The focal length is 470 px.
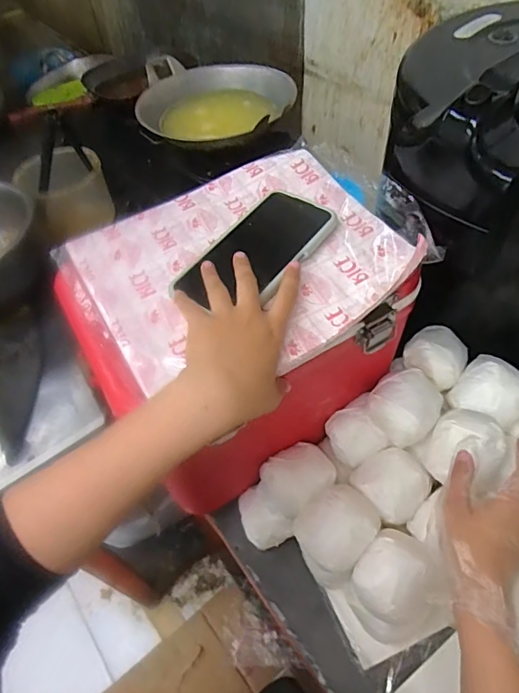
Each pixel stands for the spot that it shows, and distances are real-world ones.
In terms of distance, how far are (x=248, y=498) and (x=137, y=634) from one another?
3.368 ft

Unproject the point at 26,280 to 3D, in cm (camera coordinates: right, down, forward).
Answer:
(-41.6, -11.8, 83.6)

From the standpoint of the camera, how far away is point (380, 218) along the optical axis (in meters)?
0.47

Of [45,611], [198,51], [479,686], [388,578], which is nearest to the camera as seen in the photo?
[479,686]

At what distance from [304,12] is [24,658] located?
191.9 centimetres

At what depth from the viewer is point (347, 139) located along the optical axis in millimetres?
1344

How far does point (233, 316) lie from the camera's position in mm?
363

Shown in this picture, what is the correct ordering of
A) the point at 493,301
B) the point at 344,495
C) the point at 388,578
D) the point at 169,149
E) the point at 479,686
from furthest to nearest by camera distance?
the point at 169,149 > the point at 493,301 > the point at 344,495 > the point at 388,578 > the point at 479,686

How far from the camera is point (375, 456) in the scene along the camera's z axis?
534mm

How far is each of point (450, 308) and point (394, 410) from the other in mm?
178

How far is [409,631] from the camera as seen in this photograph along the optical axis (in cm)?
48.5

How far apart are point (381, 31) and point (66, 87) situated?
3.064ft

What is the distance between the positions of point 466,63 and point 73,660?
1.63 m

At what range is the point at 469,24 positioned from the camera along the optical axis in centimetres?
55.6

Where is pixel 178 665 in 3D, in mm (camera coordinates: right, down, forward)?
(-207, 814, 1195)

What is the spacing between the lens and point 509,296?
0.56 metres

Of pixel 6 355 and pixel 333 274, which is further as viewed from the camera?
pixel 6 355

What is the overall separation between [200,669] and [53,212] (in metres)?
1.13

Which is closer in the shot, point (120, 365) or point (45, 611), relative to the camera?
point (120, 365)

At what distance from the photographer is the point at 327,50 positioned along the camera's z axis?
125.3 centimetres

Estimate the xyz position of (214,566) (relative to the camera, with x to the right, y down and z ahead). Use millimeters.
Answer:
(-127, 627, 1335)

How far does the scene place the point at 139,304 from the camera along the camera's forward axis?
0.42 meters
